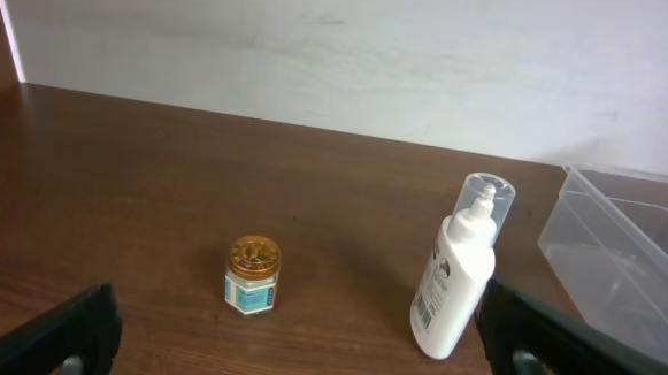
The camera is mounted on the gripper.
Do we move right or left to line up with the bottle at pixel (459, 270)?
right
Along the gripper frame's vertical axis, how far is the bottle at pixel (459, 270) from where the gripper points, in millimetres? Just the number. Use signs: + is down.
87
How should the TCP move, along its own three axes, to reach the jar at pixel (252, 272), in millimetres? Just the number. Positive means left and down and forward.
[36, 112, 137]
